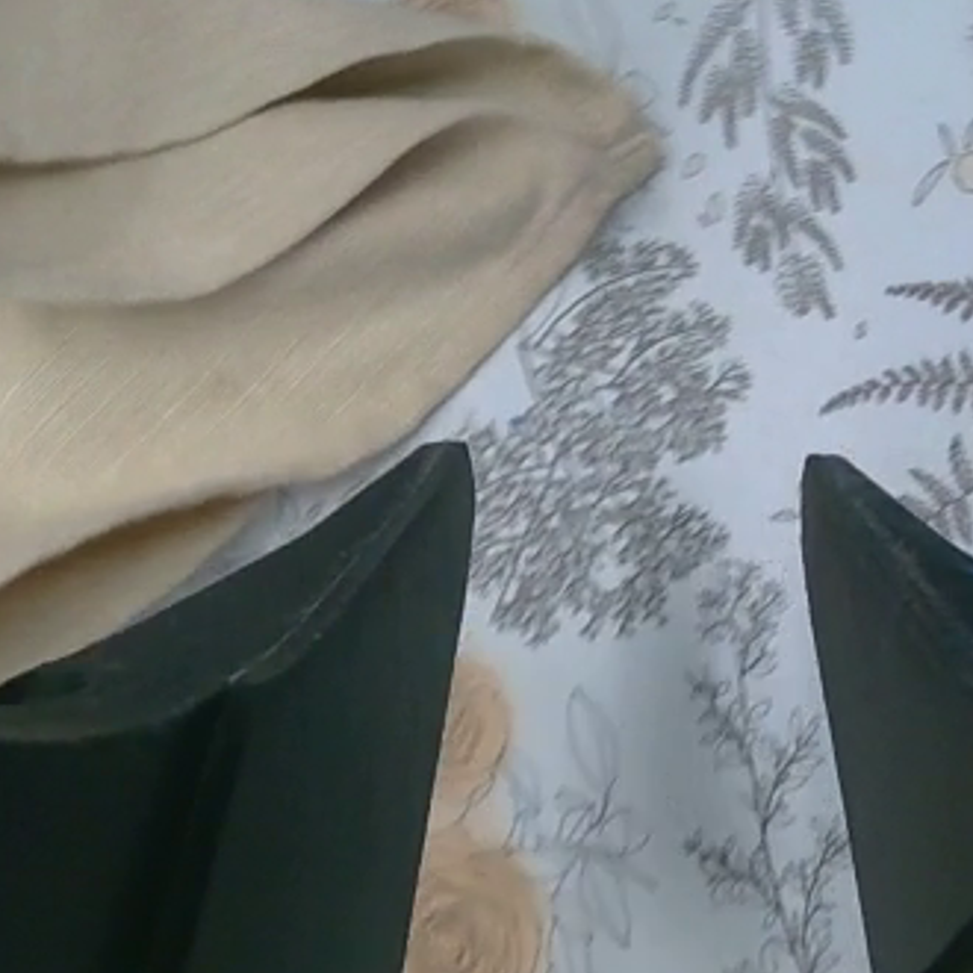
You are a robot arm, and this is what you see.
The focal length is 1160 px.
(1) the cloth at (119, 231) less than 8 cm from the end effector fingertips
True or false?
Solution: false
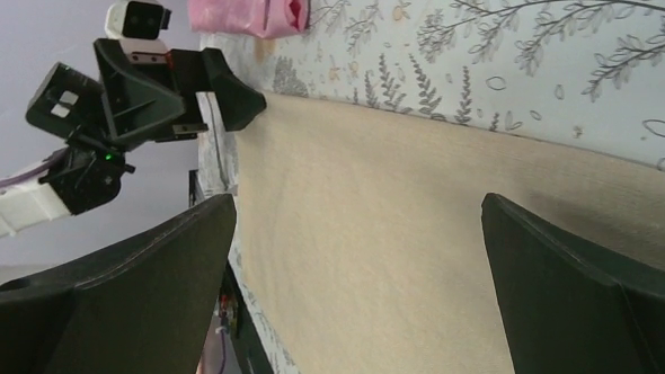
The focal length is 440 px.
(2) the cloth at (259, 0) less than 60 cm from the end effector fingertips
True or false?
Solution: true
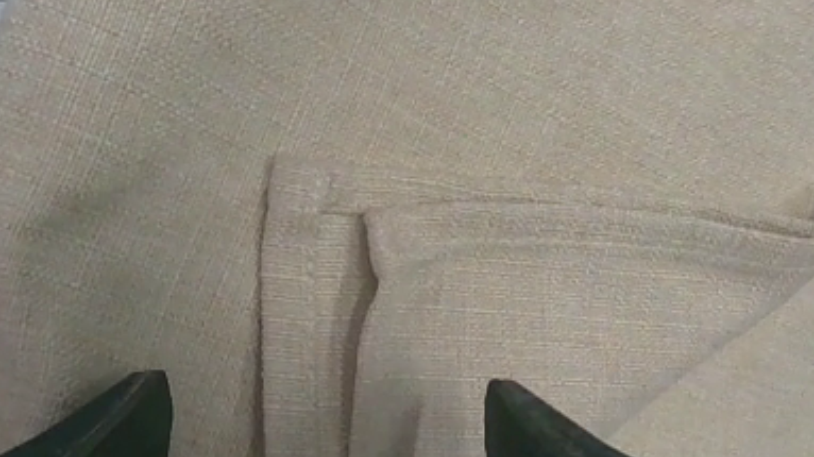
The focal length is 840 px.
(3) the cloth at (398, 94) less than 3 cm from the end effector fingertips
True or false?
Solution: false
